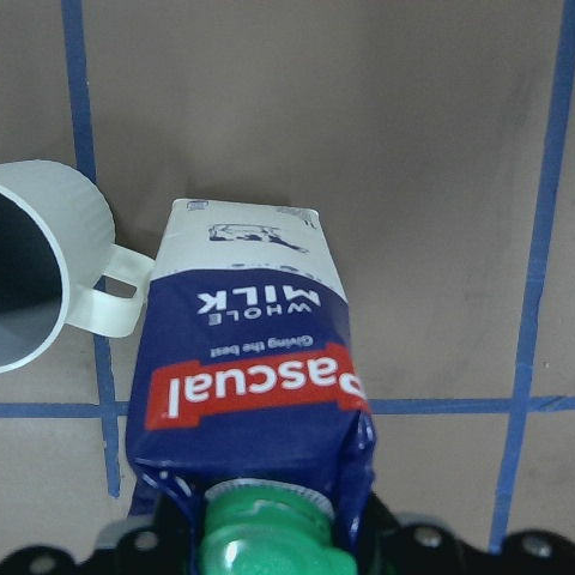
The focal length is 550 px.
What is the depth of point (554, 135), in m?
0.280
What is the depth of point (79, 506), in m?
0.360
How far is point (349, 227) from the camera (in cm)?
29.8
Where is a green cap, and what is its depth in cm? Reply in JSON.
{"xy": [266, 527], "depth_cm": 12.2}
